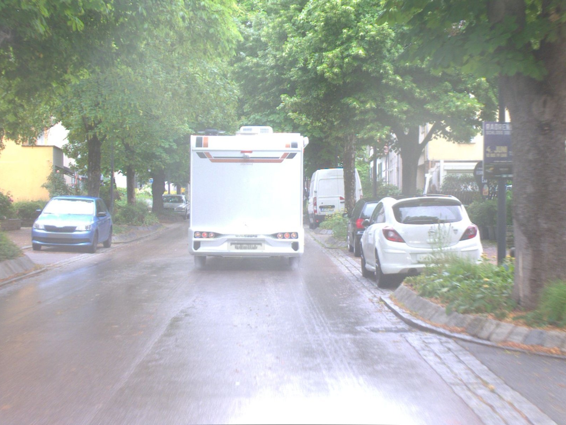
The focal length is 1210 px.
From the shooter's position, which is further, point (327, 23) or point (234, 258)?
point (327, 23)

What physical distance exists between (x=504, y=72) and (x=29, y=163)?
176 ft

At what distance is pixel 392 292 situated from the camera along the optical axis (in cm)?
1856

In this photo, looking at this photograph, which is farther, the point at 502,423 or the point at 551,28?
the point at 551,28

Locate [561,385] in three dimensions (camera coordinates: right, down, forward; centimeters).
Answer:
(227, 140, 987)

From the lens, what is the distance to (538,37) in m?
12.7

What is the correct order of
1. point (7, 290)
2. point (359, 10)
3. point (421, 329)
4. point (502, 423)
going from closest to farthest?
point (502, 423), point (421, 329), point (7, 290), point (359, 10)

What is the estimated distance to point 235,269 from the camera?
2336 cm

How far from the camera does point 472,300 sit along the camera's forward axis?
13229 millimetres

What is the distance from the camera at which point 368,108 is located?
30.7m

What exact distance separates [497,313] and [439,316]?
2.94ft

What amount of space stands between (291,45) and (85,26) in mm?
12719

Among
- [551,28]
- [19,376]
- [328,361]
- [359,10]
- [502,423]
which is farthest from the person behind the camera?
[359,10]

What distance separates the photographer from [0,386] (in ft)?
31.2

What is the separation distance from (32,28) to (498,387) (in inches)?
503

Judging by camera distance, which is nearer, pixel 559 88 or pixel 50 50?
pixel 559 88

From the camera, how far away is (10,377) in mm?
9901

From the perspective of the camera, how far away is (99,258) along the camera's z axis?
90.7 ft

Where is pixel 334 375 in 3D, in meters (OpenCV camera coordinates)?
(0.43, 1.35, 10.13)

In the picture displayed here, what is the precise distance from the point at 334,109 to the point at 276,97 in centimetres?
191

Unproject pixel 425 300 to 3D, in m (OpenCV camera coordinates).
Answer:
(1.79, 1.09, 15.22)

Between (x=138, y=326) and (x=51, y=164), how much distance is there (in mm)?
51459

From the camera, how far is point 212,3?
23.0 metres
